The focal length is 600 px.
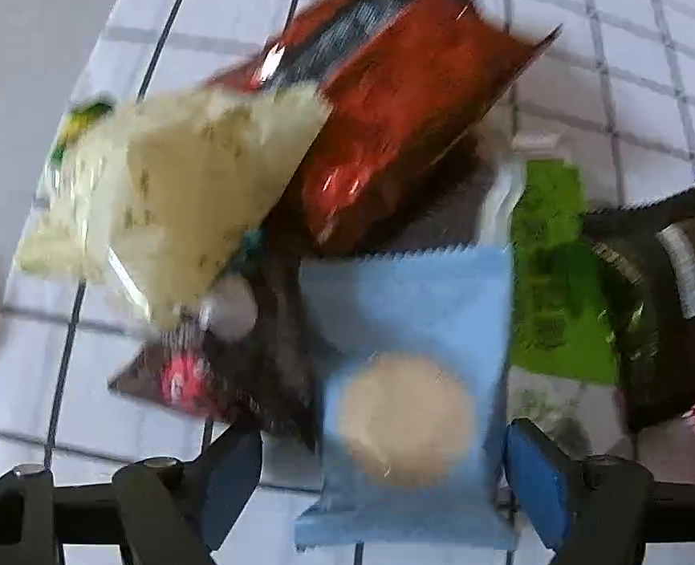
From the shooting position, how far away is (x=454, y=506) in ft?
0.480

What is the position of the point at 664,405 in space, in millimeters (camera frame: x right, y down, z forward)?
(103, 40, 173)

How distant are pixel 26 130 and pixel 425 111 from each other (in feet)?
0.471

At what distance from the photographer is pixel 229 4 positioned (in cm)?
22.7

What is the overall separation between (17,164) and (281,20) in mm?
118

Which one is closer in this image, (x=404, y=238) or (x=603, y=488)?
(x=603, y=488)

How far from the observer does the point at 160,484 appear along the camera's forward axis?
0.295 feet

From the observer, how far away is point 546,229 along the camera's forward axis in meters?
0.189

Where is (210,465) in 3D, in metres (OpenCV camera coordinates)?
(-0.026, 0.034, 0.105)

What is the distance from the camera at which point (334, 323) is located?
0.548 feet

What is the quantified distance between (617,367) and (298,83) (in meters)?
0.131

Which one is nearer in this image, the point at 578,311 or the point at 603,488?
the point at 603,488

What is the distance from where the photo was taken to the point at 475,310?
159 mm

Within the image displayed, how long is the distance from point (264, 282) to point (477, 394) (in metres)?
0.064

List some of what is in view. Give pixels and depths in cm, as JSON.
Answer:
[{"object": "green packet", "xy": [551, 276], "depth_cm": 18.2}, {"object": "pale packet", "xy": [173, 196], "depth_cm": 14.4}, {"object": "light blue biscuit packet", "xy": [408, 387], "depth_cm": 15.4}, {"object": "dark red foil bag", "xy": [391, 98], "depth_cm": 16.7}]

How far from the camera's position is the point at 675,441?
0.625 feet

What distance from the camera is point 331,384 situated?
0.160 meters

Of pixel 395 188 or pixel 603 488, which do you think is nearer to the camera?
pixel 603 488
